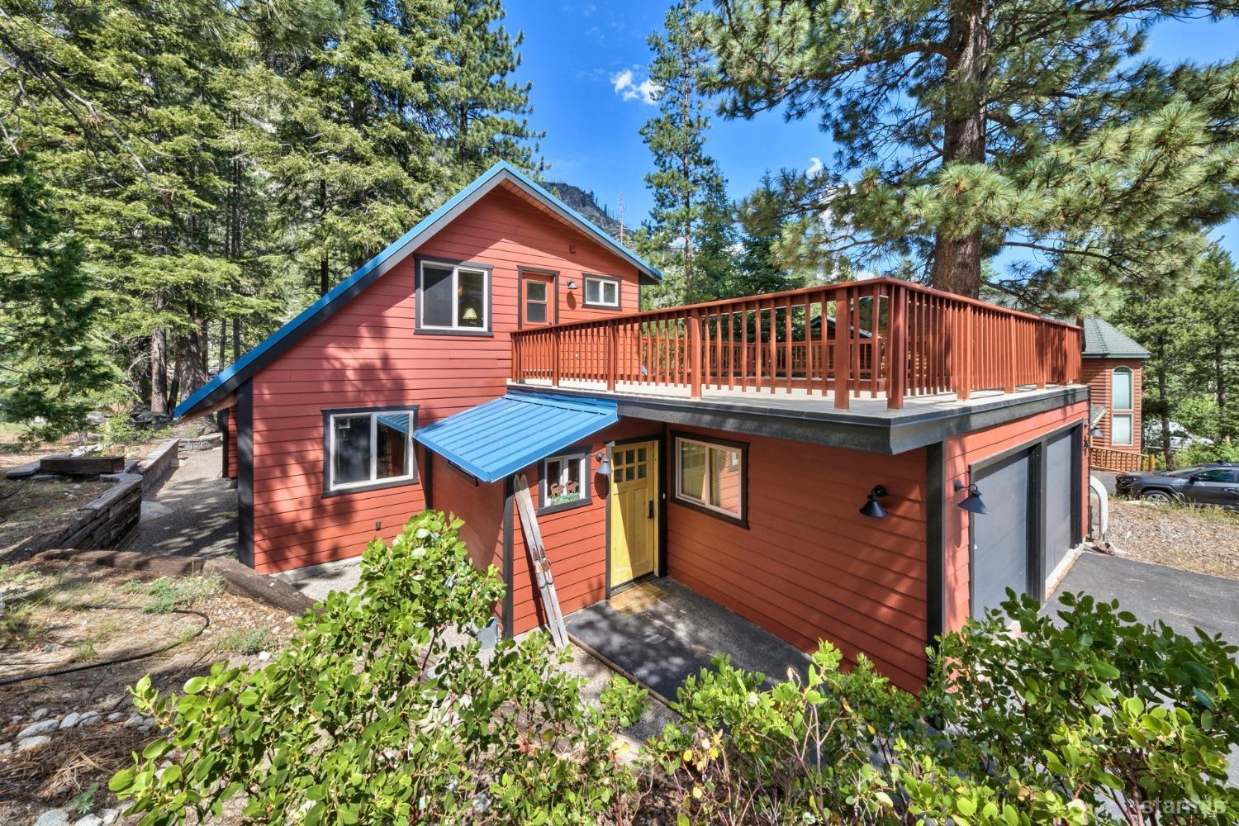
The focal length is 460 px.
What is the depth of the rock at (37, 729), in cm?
285.0
